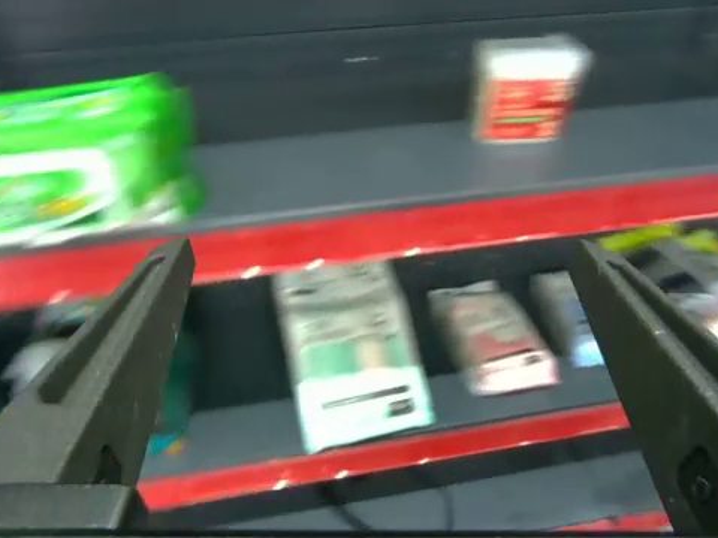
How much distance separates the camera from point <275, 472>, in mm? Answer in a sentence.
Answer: The camera sees point <275, 472> at a depth of 676 millimetres.
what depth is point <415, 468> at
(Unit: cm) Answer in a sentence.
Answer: From where the picture was taken, point <415, 468> is about 103.3 centimetres away.
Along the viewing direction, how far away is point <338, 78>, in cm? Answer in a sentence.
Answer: From where the picture was taken, point <338, 78> is about 62.4 centimetres away.
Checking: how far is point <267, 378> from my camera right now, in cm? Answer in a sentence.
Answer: Measured from the camera, point <267, 378> is 77.0 centimetres away.
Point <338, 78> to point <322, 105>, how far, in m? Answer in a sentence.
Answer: Going straight from point <338, 78> to point <322, 105> covers 0.082 metres.
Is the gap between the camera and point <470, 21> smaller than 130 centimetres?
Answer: yes
